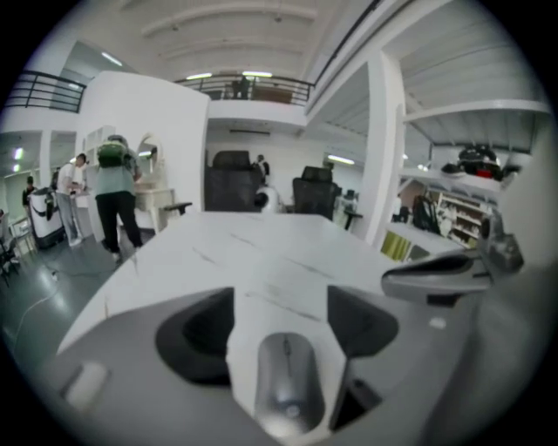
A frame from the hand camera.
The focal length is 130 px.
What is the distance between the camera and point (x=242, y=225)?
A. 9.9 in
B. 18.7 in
B
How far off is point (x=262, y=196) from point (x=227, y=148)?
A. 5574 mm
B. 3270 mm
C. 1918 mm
B
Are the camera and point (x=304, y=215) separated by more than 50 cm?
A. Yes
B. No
A
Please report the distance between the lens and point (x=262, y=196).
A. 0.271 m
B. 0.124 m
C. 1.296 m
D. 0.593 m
C
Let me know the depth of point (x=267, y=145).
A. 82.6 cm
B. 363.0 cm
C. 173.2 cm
B
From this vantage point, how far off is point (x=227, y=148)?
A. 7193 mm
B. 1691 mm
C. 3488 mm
C
